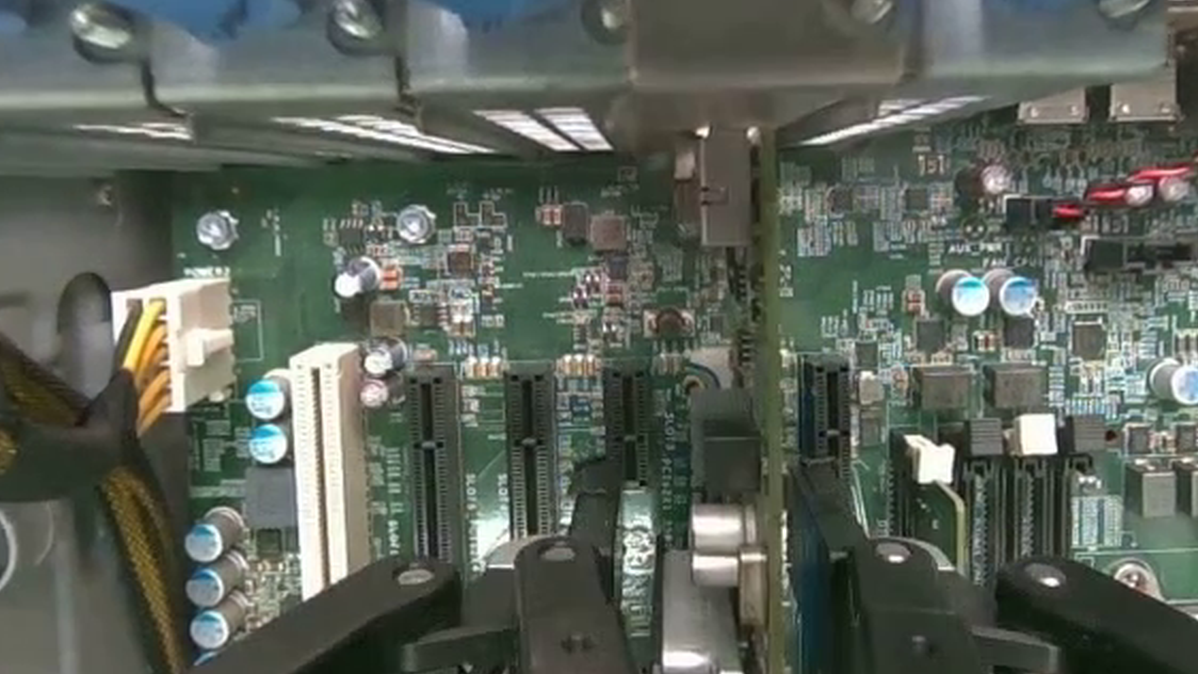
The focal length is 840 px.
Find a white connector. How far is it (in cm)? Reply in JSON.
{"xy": [199, 340], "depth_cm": 15.7}
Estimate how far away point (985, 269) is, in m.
0.177
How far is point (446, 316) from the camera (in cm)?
17.6
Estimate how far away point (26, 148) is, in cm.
9.9
